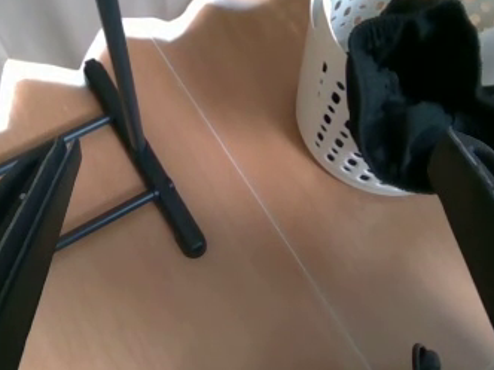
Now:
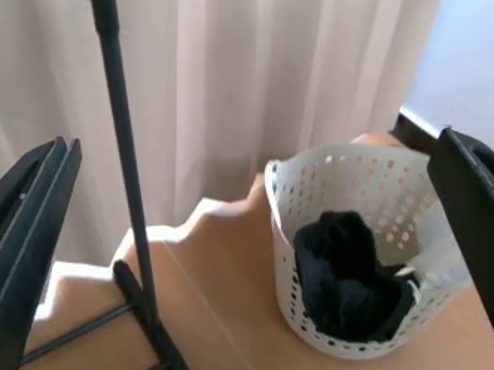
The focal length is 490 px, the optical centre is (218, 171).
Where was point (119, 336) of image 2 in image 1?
[93, 153]
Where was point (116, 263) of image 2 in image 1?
[88, 64]
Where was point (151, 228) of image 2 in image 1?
[133, 20]
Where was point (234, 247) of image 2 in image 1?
[244, 49]
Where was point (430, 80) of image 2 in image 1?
out of view
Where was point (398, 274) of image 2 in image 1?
out of view
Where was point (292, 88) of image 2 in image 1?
out of view
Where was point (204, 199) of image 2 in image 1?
out of view
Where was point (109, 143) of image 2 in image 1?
out of view
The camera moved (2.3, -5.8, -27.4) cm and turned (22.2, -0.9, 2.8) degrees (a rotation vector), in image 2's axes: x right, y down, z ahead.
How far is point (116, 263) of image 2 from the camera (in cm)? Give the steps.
Match in image 1: (88, 64)
Lens distortion: small
Corrected for the turn = (88, 64) rotated by (-22.2, 0.9, -2.8) degrees = (97, 263)
Parallax in x = 97 − 116 = -19 px
Pixels from centre = 97 − 218 = -121 px
Depth = (focal length × move right − pixels from centre × move ahead) / parallax = (490 × 2.3 − (-121) × (-27.4)) / (-19) = (1127 − 3315.4) / (-19) = -2188.4 / (-19) = 115.2 cm
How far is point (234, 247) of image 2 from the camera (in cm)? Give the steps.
Match in image 1: (244, 49)
Lens distortion: small
Corrected for the turn = (244, 49) rotated by (-22.2, 0.9, -2.8) degrees = (250, 240)
Parallax in x = 250 − 234 = 16 px
Pixels from centre = 250 − 218 = 32 px
Depth = (focal length × move right − pixels from centre × move ahead) / parallax = (490 × 2.3 − 32 × (-27.4)) / 16 = (1127 − (-876.8)) / 16 = 2003.8 / 16 = 125.2 cm
